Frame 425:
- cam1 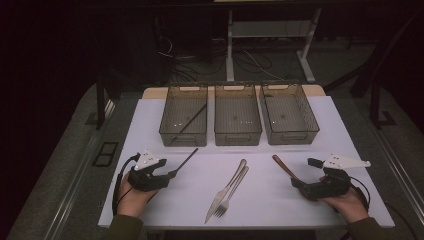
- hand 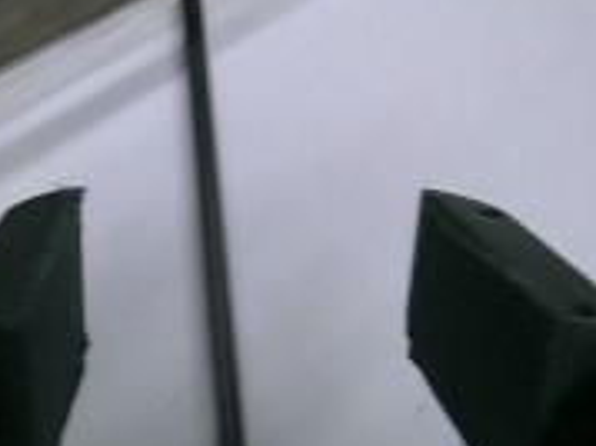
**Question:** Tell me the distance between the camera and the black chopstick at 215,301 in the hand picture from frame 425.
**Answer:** About 159 mm.

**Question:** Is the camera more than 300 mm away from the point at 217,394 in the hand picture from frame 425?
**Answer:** No.

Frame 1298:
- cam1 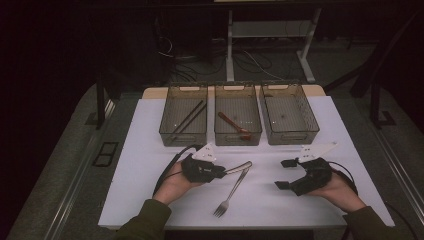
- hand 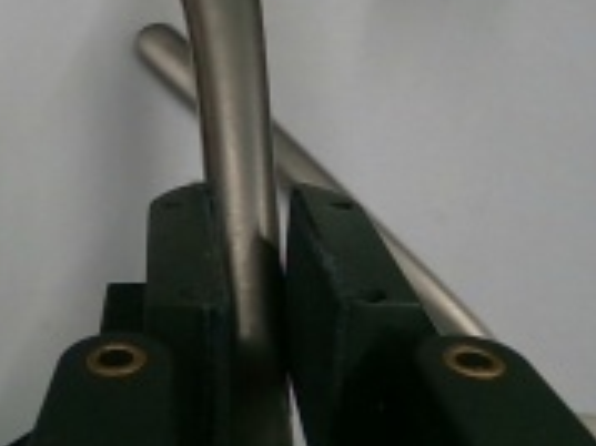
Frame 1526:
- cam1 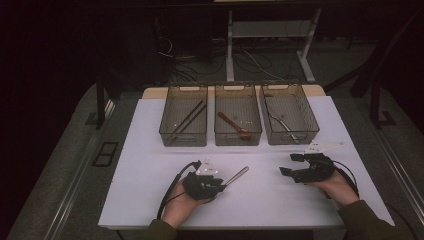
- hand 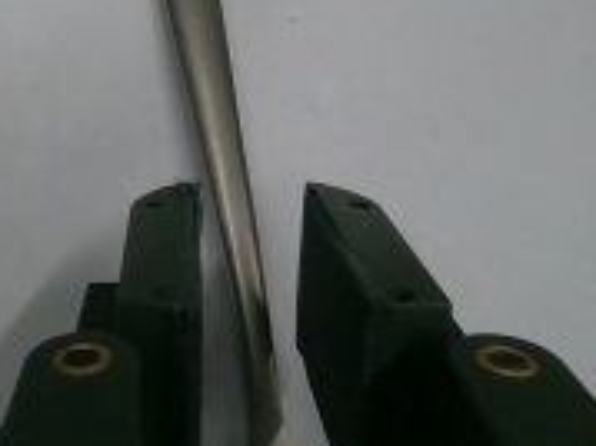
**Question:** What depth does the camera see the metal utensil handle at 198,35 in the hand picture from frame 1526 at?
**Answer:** About 139 mm.

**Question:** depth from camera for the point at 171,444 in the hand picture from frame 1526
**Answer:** About 76 mm.

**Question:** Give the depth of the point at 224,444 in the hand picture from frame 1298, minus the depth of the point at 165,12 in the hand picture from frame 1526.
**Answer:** -68 mm.

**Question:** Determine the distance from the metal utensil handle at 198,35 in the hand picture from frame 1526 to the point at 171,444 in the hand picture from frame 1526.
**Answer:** About 87 mm.

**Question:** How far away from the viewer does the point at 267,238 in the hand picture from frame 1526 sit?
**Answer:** About 117 mm.

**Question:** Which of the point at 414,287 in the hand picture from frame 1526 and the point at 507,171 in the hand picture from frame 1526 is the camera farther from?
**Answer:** The point at 507,171 in the hand picture from frame 1526.

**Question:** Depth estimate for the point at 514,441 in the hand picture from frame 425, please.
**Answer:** About 81 mm.

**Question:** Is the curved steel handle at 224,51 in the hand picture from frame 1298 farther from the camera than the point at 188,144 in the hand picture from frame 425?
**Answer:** No.

